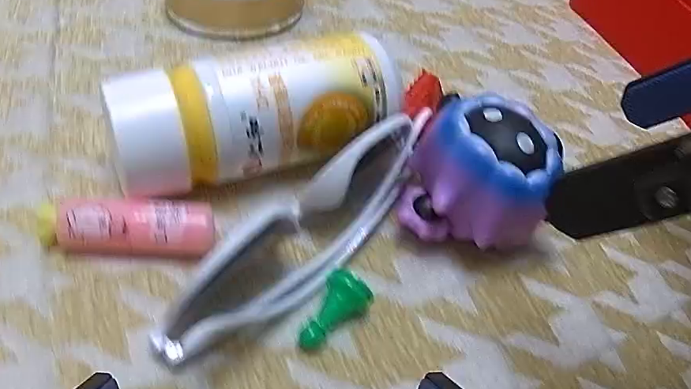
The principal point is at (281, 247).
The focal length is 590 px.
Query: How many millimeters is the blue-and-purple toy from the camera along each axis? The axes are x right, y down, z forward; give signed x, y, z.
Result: (68, -25, 175)
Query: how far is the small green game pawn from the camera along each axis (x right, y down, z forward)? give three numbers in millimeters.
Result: (24, 18, 181)
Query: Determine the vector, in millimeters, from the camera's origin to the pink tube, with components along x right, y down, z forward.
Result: (-59, -5, 187)
